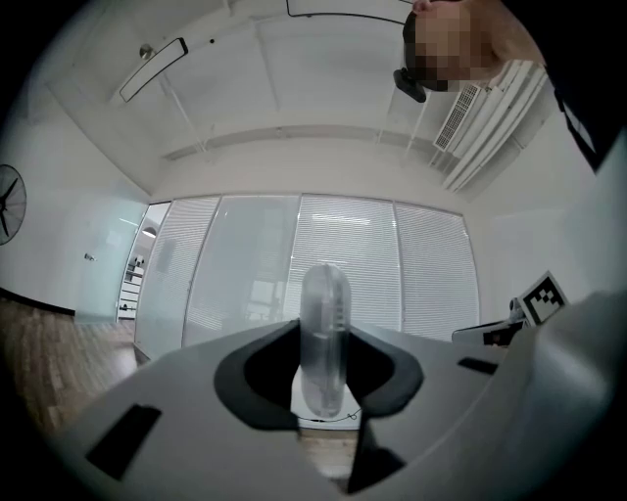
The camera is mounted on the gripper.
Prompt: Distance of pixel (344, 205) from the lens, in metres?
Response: 1.458

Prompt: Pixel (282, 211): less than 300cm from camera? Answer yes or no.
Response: Yes.

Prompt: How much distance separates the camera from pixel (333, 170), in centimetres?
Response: 159.9

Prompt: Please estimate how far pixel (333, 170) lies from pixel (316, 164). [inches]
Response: 8.7

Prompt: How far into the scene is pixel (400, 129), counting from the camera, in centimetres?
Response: 138.4

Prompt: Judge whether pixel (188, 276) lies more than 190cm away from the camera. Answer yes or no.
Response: No.

